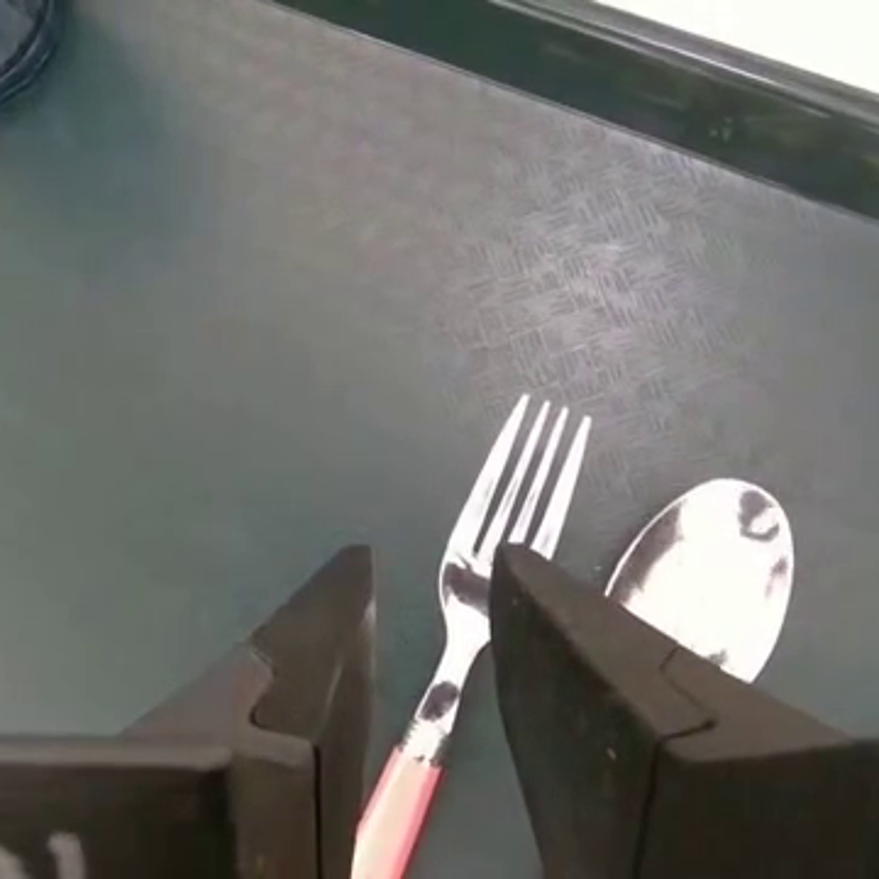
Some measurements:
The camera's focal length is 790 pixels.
What lateral offset separates the fork at <509, 499> from the gripper's fingertips? A rough figure will do.
0.03 m to the right
Tell me the distance from the viewpoint to the fork at <509, 499>. A rough figure will do.
0.22 m
